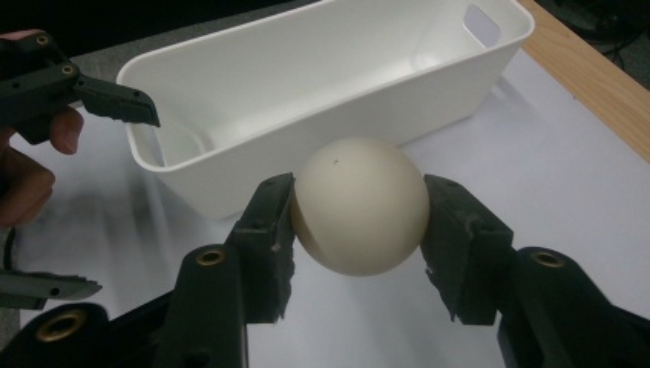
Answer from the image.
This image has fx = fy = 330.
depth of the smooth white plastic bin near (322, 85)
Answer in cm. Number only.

31.4

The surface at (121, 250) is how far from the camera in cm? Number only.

25.8

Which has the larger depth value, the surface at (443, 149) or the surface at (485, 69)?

surface at (443, 149)

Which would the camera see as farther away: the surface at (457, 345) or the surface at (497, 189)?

surface at (497, 189)

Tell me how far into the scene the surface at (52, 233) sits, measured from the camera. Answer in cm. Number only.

26.6

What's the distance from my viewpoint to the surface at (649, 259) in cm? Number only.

24.4

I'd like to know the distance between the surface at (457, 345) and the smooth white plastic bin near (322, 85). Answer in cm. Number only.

24.0

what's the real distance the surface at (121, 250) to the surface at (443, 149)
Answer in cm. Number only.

27.8

